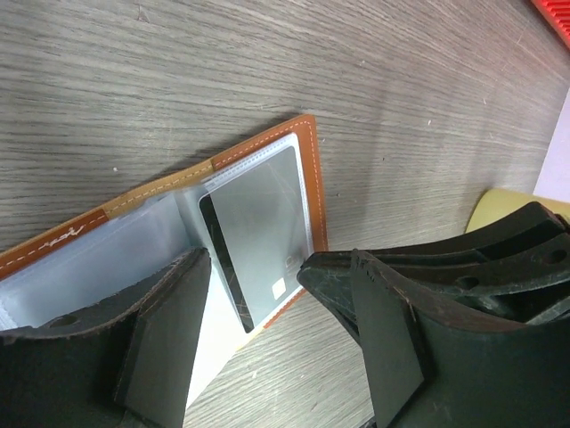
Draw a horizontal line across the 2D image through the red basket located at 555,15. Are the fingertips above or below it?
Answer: below
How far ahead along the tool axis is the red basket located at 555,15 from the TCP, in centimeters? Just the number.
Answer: 24.3
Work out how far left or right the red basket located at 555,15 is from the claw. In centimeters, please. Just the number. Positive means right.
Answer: 24.0
